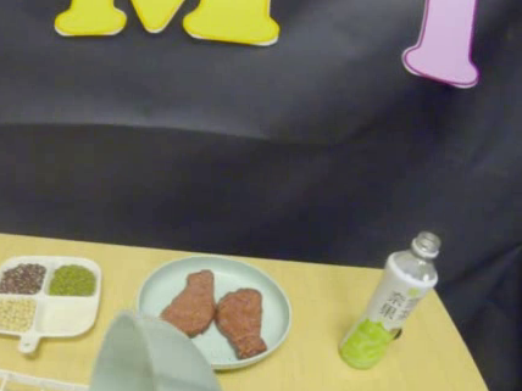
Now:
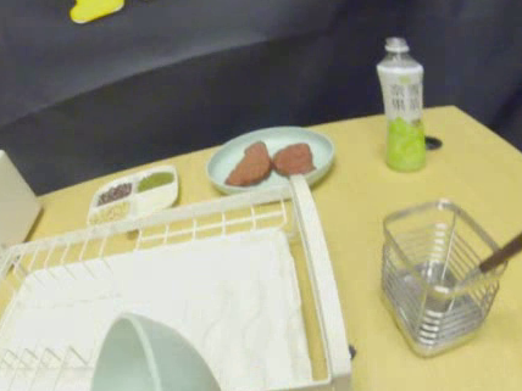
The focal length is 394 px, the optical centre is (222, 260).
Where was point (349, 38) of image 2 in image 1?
[350, 161]
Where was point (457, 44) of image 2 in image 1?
[455, 198]
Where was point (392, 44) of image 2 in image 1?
[420, 240]
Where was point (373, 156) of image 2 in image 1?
[327, 333]
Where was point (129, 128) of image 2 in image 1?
[61, 184]
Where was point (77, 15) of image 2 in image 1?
[63, 23]
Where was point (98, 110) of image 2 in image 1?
[34, 151]
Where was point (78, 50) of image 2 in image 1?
[43, 68]
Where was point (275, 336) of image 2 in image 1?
out of view
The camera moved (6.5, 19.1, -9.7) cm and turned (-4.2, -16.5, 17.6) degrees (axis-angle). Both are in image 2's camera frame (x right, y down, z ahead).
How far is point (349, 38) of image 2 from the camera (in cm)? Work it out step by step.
Match in image 1: (350, 161)
Lens distortion: too large to triangulate
Estimated depth ≈ 64.9 cm
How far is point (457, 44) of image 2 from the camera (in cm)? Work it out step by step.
Match in image 1: (455, 198)
Lens distortion: too large to triangulate
Estimated depth ≈ 61.6 cm
